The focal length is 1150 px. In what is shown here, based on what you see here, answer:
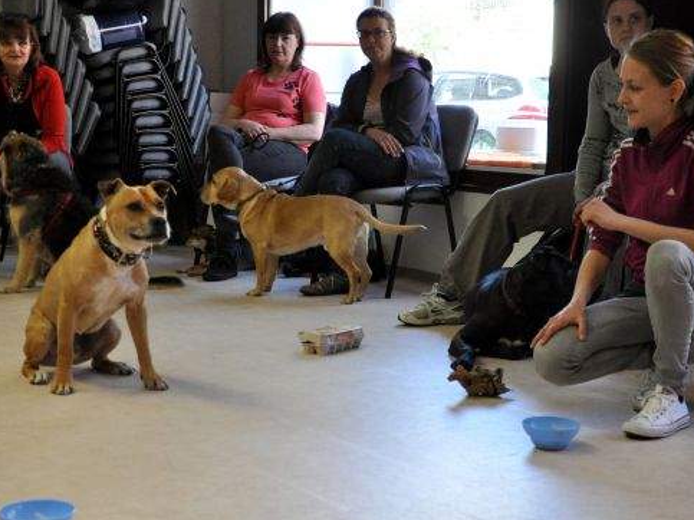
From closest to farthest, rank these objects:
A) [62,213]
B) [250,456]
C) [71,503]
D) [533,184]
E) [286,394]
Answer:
[71,503], [250,456], [286,394], [533,184], [62,213]

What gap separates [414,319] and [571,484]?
71.3 inches

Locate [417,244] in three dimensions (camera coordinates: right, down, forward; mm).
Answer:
(337, -72, 5485)

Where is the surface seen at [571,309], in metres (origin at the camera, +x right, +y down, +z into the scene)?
(0.56, 0.12, 2.86)

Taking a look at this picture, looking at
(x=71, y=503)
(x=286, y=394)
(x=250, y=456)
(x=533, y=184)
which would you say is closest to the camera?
(x=71, y=503)

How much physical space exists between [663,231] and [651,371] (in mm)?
393

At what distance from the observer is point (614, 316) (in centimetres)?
286

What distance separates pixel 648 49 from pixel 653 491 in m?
1.10

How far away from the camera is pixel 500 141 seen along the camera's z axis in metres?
5.26

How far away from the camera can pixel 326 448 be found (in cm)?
267

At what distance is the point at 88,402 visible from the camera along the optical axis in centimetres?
307

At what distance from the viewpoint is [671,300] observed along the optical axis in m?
2.71

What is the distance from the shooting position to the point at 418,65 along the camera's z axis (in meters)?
5.05

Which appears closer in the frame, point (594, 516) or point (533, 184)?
point (594, 516)

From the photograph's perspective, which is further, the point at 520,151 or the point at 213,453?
the point at 520,151

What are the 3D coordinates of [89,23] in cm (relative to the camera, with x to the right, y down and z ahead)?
(-131, -121, 585)

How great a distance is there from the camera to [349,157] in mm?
4925

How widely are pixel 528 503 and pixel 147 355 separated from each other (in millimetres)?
1311

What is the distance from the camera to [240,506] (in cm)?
225

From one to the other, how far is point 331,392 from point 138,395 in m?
0.53

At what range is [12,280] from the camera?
16.3 ft

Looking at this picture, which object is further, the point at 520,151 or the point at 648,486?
the point at 520,151

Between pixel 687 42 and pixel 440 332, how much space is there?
155cm
